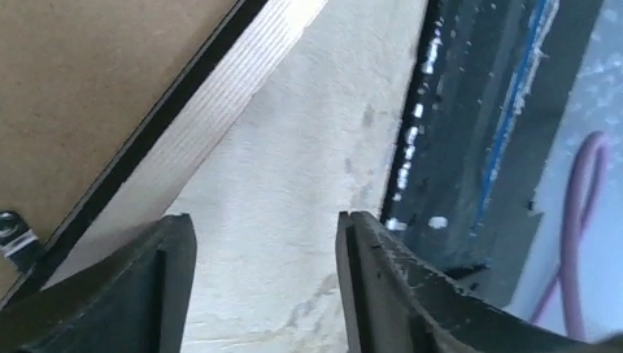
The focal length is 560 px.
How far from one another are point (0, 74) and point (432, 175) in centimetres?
17.5

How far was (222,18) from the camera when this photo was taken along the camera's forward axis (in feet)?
0.451

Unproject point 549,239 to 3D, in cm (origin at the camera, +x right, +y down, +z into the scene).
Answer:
(14.5, 3.8, 34.7)

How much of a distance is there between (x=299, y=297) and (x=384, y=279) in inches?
5.14

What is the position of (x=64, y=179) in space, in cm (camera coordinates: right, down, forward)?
(-5.8, 0.1, 12.9)

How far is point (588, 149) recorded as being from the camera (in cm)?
31.8

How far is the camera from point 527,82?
0.250 metres

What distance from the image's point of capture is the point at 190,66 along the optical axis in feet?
0.454

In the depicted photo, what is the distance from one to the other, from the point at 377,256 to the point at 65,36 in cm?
7.8

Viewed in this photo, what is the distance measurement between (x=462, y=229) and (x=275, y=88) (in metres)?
0.145

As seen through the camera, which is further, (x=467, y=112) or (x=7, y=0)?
(x=467, y=112)

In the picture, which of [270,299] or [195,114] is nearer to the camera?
[195,114]

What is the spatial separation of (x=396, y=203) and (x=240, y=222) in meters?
0.076

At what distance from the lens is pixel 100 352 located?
0.260ft

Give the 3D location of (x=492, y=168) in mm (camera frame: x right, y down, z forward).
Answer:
(85, -4, 265)

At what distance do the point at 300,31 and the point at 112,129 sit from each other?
0.195ft

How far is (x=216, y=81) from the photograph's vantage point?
0.472 feet

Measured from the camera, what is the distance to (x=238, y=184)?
0.177m

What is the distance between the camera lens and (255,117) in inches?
6.63

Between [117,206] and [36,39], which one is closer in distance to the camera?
[36,39]

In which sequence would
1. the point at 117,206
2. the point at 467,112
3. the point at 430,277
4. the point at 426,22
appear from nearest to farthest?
the point at 430,277, the point at 117,206, the point at 426,22, the point at 467,112

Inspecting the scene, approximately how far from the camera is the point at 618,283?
0.495 metres

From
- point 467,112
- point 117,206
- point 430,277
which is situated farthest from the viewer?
point 467,112
